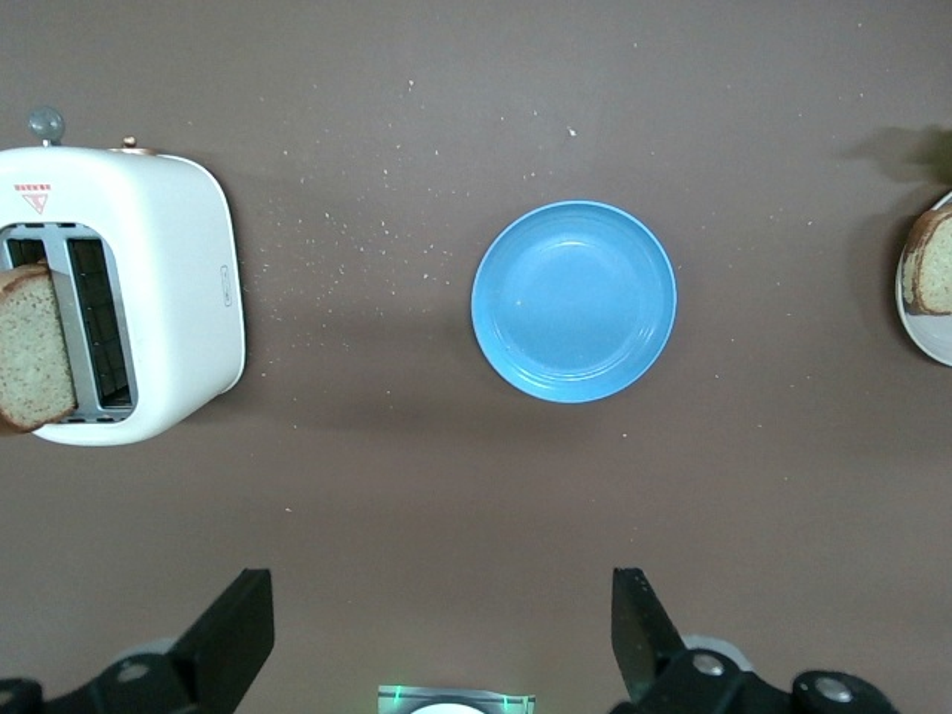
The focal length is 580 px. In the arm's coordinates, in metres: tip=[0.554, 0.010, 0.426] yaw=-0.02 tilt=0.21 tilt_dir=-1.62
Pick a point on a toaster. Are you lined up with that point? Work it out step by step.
Toaster: at (130, 222)
Where the gripper would land: (472, 303)
Error right in the picture: about -0.236 m
Error up in the picture: about 0.088 m
Picture right, in the arm's axes = (cos(yaw), sin(yaw)) = (cos(-0.02), sin(-0.02)) = (1.000, -0.020)
Picture up, in the arm's axes = (-sin(yaw), cos(yaw)) = (0.020, 1.000)
Move = error right * picture right + error up * picture up = -0.236 * (1.000, -0.020) + 0.088 * (0.020, 1.000) = (-0.234, 0.093) m
Goal = tip + move = (0.554, 0.010) + (-0.234, 0.093) = (0.320, 0.103) m
Length of the move = sqrt((-0.234)^2 + 0.093^2) = 0.252 m
Lined up (within 0.02 m)? 0.252 >= 0.02, so no
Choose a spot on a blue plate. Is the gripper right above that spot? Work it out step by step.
Blue plate: at (573, 289)
Where the gripper would land: (472, 303)
Error right in the picture: about 0.100 m
Error up in the picture: about 0.009 m
Picture right, in the arm's axes = (cos(yaw), sin(yaw)) = (cos(-0.02), sin(-0.02)) = (1.000, -0.020)
Picture up, in the arm's axes = (-sin(yaw), cos(yaw)) = (0.020, 1.000)
Move = error right * picture right + error up * picture up = 0.100 * (1.000, -0.020) + 0.009 * (0.020, 1.000) = (0.100, 0.007) m
Goal = tip + move = (0.554, 0.010) + (0.100, 0.007) = (0.654, 0.017) m
Length of the move = sqrt(0.100^2 + 0.007^2) = 0.100 m
Lined up (within 0.02 m)? 0.100 >= 0.02, so no
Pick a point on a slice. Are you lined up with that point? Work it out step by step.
Slice: at (37, 394)
Where the gripper would land: (472, 303)
Error right in the picture: about -0.302 m
Error up in the picture: about -0.026 m
Picture right, in the arm's axes = (cos(yaw), sin(yaw)) = (cos(-0.02), sin(-0.02)) = (1.000, -0.020)
Picture up, in the arm's axes = (-sin(yaw), cos(yaw)) = (0.020, 1.000)
Move = error right * picture right + error up * picture up = -0.302 * (1.000, -0.020) + (-0.026) * (0.020, 1.000) = (-0.303, -0.020) m
Goal = tip + move = (0.554, 0.010) + (-0.303, -0.020) = (0.251, -0.010) m
Length of the move = sqrt((-0.303)^2 + (-0.020)^2) = 0.304 m
Lined up (within 0.02 m)? 0.304 >= 0.02, so no
